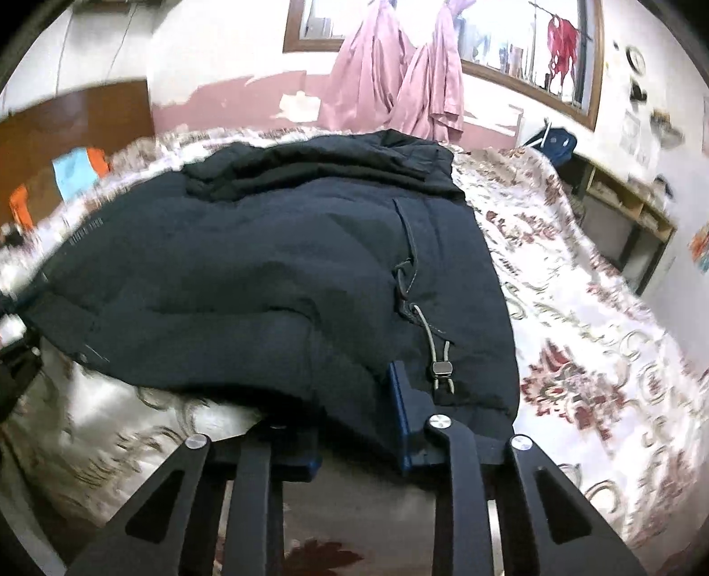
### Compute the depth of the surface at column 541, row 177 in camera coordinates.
811 millimeters

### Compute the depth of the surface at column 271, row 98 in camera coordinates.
1126 millimeters

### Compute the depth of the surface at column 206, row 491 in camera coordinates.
51 millimeters

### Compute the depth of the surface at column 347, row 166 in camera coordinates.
356 millimeters

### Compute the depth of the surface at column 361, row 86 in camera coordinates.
1022 millimeters

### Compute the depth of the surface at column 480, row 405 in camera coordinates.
115 millimeters

